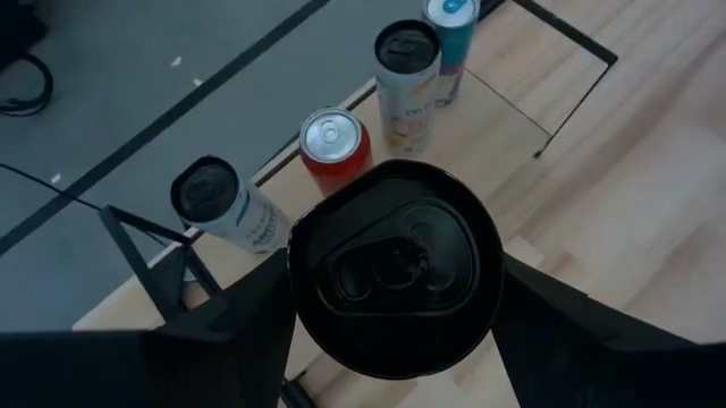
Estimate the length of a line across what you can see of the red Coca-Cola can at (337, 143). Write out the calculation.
Physical size ≈ 6.0 cm
Edge pixels: (305, 164), (364, 127)
Size in the image = sqrt((364 - 305)^2 + (164 - 127)^2) = 70 px
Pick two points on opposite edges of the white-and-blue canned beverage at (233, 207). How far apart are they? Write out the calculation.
Physical size ≈ 5.1 cm
Edge pixels: (211, 233), (254, 184)
Size in the image = sqrt((254 - 211)^2 + (233 - 184)^2) = 65 px
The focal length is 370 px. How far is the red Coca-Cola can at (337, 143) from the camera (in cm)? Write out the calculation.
Distance = focal length * physical size / size in the image = 370 * 6.0 / 70 = 31.7 cm
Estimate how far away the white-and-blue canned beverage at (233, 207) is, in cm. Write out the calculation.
Distance = focal length * physical size / size in the image = 370 * 5.1 / 65 = 29.0 cm
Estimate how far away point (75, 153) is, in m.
1.573
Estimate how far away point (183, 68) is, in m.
1.654
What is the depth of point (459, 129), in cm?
44.4
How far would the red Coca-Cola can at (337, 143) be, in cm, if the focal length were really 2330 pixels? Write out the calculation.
Distance = focal length * physical size / size in the image = 2330 * 6.0 / 70 = 199.7 cm
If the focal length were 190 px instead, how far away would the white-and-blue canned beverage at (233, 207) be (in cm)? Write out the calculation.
Distance = focal length * physical size / size in the image = 190 * 5.1 / 65 = 14.9 cm
